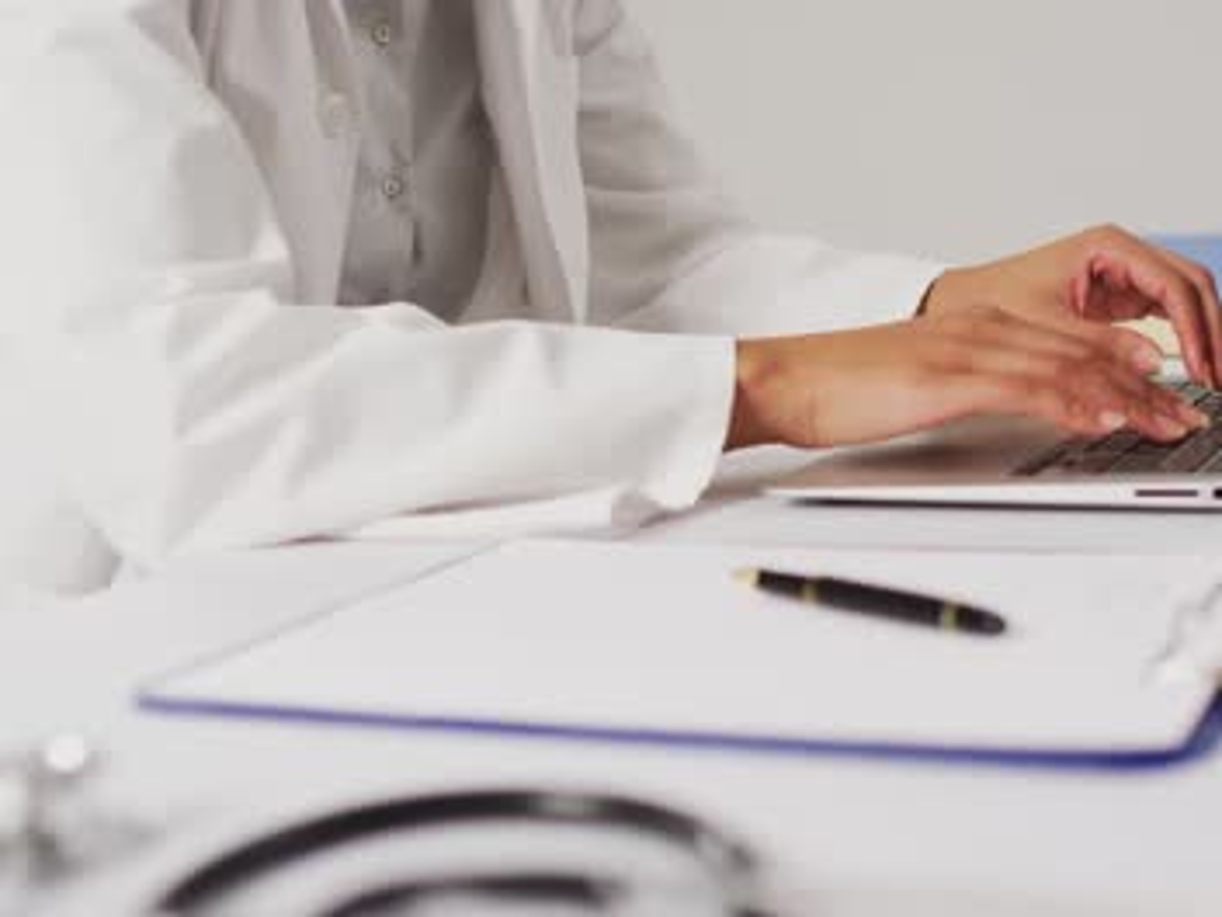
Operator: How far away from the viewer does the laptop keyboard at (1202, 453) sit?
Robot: 106.8 centimetres
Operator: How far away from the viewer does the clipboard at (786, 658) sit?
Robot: 79.5 centimetres
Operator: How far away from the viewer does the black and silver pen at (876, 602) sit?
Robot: 82.9 centimetres
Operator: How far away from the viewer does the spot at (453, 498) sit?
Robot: 102.3 centimetres
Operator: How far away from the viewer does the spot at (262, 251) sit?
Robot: 108.0 centimetres
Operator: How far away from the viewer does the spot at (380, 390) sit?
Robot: 102.4 centimetres
